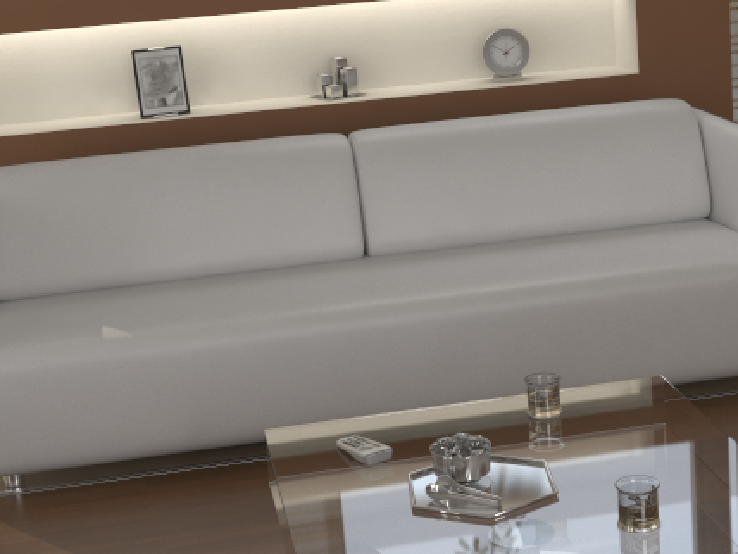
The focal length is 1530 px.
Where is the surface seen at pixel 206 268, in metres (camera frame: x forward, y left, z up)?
(4.34, 0.46, 0.03)

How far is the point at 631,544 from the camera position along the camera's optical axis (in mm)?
2614

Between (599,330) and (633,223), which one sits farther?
(633,223)

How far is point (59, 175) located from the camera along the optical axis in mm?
4335

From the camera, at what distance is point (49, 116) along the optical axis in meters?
5.05

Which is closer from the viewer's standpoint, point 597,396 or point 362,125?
point 597,396

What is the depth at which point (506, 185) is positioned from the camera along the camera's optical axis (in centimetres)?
445

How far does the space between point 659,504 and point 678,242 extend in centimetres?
162

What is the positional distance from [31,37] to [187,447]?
1747mm

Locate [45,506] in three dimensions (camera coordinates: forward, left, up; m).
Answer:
(3.80, 0.79, -0.56)

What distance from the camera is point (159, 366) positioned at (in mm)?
3811

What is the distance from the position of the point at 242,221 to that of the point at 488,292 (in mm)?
815

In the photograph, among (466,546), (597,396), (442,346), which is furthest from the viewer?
(442,346)

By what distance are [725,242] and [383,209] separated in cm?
97

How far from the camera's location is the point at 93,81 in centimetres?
504

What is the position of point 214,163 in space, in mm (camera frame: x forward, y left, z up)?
(4380, 439, 326)

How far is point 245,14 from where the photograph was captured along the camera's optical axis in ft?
16.6

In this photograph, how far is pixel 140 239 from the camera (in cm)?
432

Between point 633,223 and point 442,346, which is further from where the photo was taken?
point 633,223

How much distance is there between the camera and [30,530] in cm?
366

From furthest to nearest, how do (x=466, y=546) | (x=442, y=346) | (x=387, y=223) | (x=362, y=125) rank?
1. (x=362, y=125)
2. (x=387, y=223)
3. (x=442, y=346)
4. (x=466, y=546)

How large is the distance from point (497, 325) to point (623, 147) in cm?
89

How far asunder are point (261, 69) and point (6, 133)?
859 millimetres
